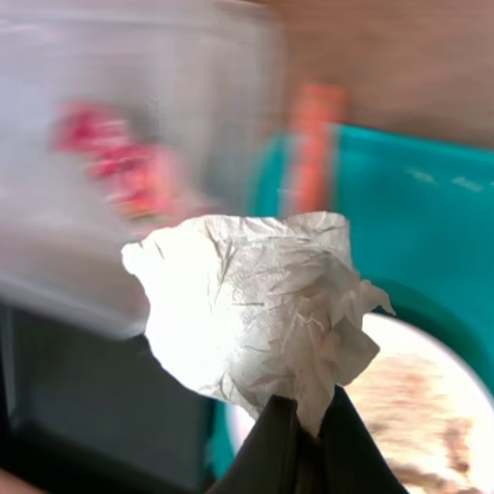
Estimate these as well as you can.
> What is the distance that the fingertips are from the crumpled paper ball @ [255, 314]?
2.3 cm
